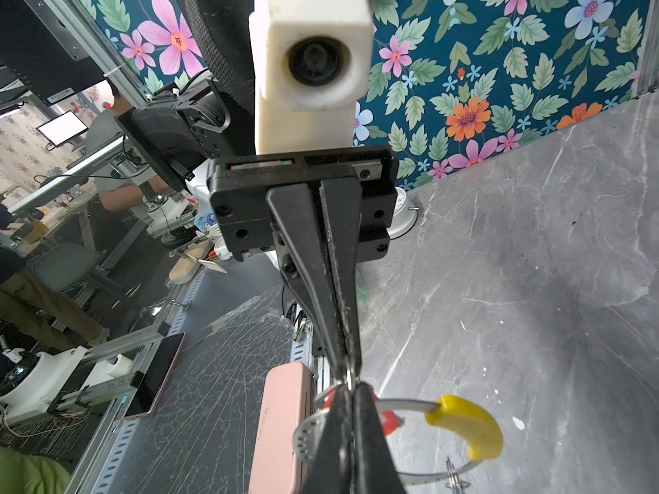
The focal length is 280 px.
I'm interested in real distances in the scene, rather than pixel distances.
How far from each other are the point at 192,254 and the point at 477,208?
2.597 ft

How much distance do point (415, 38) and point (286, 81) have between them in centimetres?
59.9

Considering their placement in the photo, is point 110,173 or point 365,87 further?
point 110,173

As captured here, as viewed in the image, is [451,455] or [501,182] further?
[501,182]

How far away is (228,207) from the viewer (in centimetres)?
14.1

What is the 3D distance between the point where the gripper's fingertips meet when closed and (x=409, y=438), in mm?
323

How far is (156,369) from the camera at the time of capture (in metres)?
0.65

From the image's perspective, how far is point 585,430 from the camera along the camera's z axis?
27.3cm

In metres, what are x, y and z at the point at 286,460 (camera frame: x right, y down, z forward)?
(-0.053, 0.254, 0.367)

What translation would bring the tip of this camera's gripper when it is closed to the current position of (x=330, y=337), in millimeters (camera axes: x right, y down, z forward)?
(-6, -14, 15)

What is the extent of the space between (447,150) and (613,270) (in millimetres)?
432

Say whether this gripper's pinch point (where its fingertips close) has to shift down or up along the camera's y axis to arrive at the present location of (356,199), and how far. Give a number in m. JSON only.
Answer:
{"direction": "up", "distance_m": 0.069}

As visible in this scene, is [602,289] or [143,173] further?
[143,173]

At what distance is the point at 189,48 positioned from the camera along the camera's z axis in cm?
56.4

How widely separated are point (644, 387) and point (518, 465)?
0.503ft

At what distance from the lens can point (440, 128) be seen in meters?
0.65

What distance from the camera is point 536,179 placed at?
51.0 cm

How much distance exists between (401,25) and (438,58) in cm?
10.1

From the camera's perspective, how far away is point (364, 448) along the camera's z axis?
66 millimetres

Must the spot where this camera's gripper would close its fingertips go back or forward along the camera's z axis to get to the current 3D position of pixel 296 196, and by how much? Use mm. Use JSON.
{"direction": "forward", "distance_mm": 36}

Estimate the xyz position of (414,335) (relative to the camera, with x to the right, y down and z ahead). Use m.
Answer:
(0.135, 0.129, 0.431)

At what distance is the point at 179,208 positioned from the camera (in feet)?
3.99

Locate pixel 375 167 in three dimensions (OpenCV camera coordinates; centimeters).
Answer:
(2.7, -4.2, 15.2)

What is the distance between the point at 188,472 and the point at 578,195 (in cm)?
76.6

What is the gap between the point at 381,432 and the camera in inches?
2.82

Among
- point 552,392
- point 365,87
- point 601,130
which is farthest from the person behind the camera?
point 601,130

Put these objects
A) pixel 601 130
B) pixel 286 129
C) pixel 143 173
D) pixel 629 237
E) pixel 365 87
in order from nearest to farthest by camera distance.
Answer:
1. pixel 365 87
2. pixel 286 129
3. pixel 629 237
4. pixel 601 130
5. pixel 143 173
